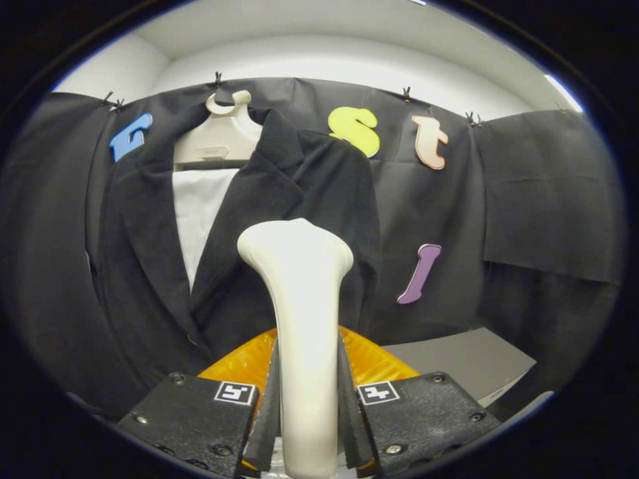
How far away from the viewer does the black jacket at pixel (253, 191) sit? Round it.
20 cm
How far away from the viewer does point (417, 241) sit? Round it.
75 cm
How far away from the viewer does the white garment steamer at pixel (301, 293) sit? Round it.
12 cm
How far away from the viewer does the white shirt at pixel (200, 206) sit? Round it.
21 cm
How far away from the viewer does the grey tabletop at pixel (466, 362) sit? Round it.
36 cm
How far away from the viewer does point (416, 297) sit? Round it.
81 cm
